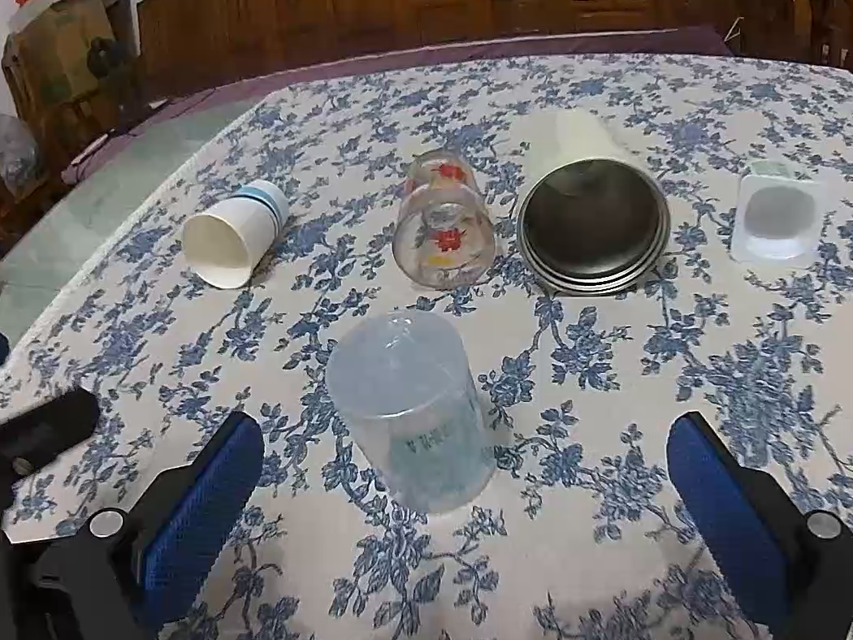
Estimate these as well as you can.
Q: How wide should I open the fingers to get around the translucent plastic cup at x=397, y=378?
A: 5.0 cm
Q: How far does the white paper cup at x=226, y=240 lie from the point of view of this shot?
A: 36.0 cm
